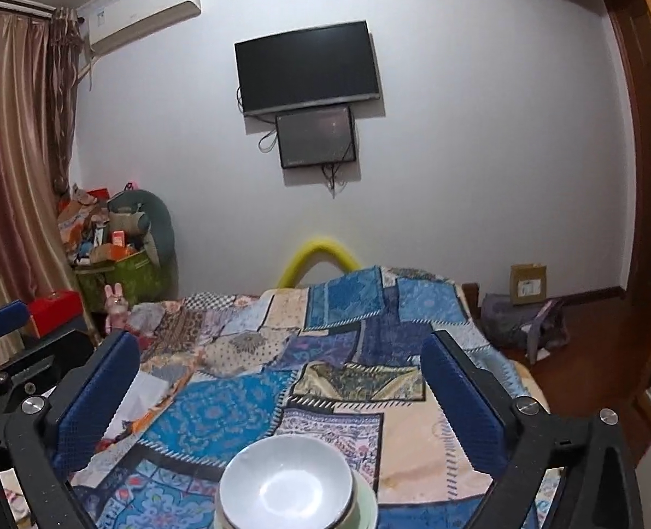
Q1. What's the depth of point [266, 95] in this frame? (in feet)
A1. Point [266, 95] is at a depth of 5.2 ft.

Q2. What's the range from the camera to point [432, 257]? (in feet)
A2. The range from the camera to point [432, 257] is 5.9 ft.

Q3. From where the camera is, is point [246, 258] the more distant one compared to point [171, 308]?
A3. yes

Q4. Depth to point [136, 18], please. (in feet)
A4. Seen from the camera, point [136, 18] lies at a depth of 4.7 ft.

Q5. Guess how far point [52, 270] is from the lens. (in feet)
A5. In this image, the depth of point [52, 270] is roughly 4.8 ft.

